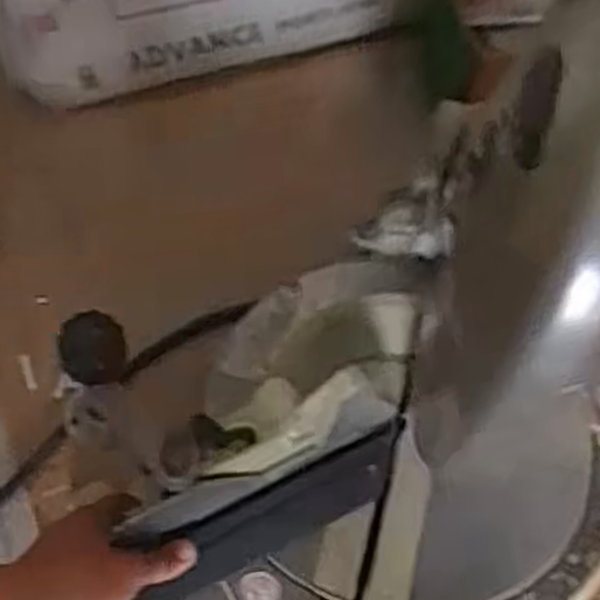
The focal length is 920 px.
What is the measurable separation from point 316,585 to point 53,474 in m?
0.222

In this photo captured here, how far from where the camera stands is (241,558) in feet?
1.969

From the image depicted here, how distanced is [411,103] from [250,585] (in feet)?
1.837

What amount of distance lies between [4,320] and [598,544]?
487 mm

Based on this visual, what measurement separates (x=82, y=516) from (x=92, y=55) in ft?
1.434

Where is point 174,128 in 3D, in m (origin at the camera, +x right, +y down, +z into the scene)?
(-0.123, -0.161, 0.909)

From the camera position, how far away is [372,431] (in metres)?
0.649

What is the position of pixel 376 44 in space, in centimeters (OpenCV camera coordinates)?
(6.6, -23.5, 93.7)

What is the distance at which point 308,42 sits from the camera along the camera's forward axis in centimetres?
90.9

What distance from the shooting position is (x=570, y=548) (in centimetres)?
64.4

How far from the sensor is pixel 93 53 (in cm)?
81.6

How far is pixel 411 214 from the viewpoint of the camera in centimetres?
72.2

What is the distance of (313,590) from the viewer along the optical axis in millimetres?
603

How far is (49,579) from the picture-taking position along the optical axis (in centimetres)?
49.3

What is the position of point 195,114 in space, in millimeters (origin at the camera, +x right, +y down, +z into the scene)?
(-103, -173, 910)

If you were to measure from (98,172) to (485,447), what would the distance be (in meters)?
0.473

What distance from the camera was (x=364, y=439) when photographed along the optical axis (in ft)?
2.125
